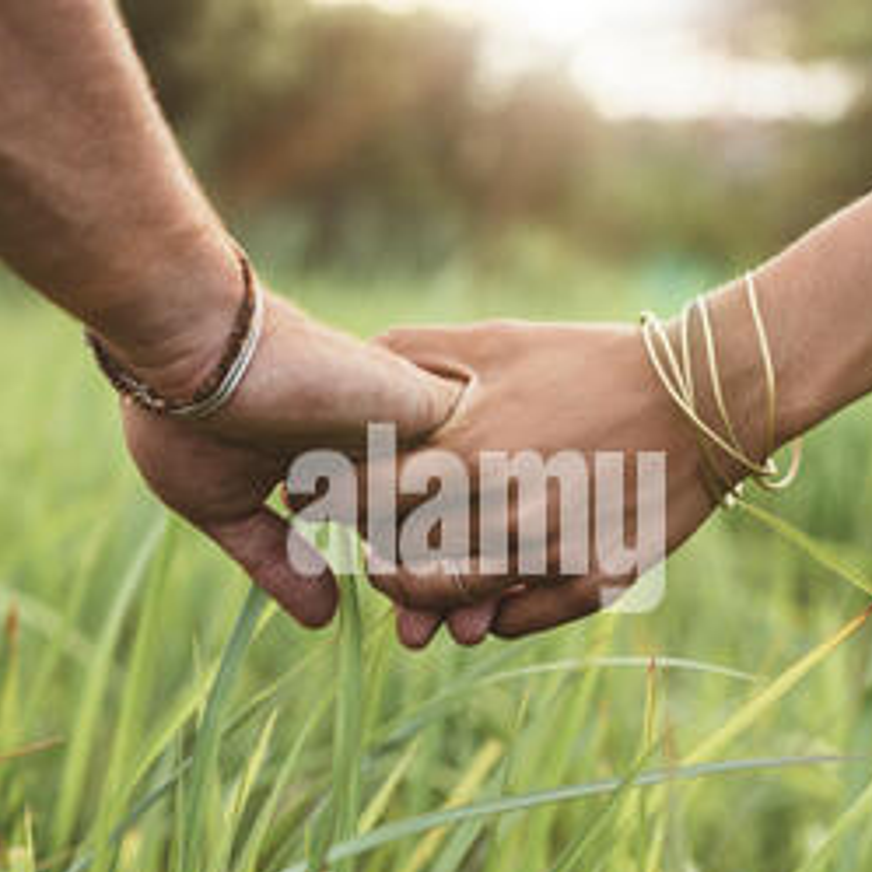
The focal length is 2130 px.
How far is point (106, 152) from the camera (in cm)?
58.6
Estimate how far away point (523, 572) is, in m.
0.719
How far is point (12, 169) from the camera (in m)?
0.574
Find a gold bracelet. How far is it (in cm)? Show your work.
Position in the image: (688, 397)
Opposite edges: (684, 309), (765, 488)
Size in pixels = sqrt((765 - 684)**2 + (488 - 309)**2) = 196 px
Physical size ~ 6.3 cm
Distance from the camera = focal length * physical size / size in pixels = 2130 * 6.3 / 196 = 68.5 cm
